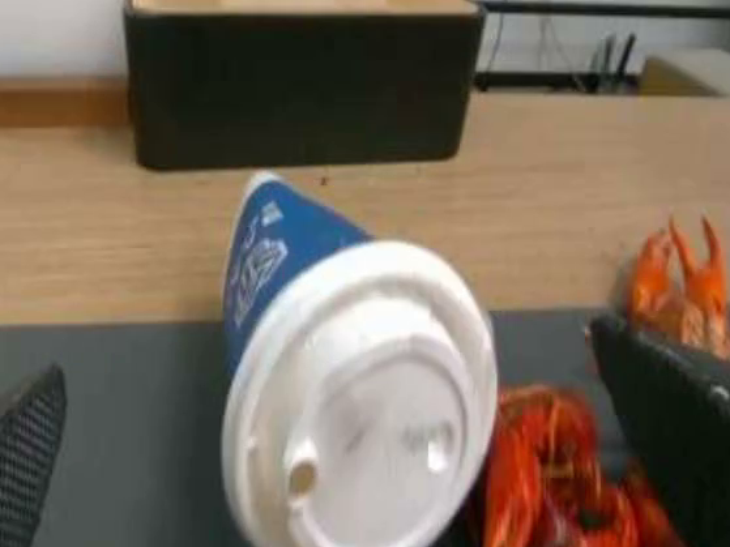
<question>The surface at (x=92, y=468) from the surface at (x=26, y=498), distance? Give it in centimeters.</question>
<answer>I'd say 14.8 centimeters.</answer>
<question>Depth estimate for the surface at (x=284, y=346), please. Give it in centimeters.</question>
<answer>Depth: 17.3 centimeters.</answer>
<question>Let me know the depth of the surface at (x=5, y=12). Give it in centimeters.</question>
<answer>Looks like 40.7 centimeters.</answer>
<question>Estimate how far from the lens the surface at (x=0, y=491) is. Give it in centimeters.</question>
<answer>I'd estimate 8.7 centimeters.</answer>
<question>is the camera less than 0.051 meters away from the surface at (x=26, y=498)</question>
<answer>No</answer>
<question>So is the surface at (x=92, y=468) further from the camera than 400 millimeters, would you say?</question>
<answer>No</answer>
